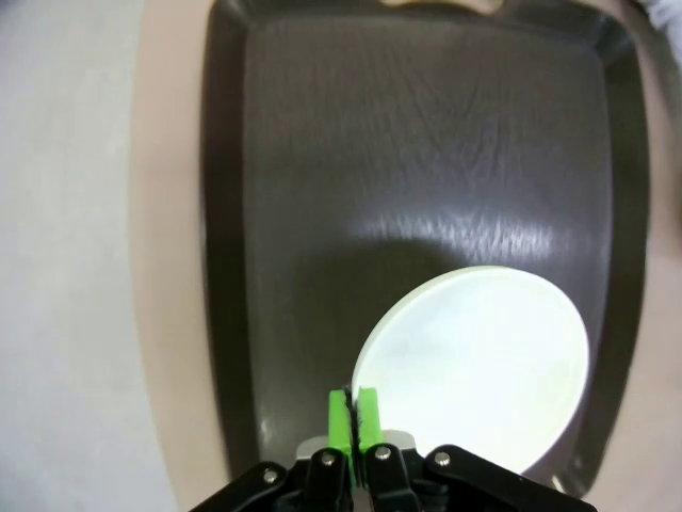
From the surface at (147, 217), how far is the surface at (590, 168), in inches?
~12.0 in
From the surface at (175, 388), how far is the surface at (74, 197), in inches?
~6.0 in
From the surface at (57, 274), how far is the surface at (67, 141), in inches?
~3.8 in
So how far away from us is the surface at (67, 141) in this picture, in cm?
~21.5 cm
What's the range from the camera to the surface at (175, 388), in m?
~0.245 m
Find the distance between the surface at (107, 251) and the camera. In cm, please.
~23.3 cm
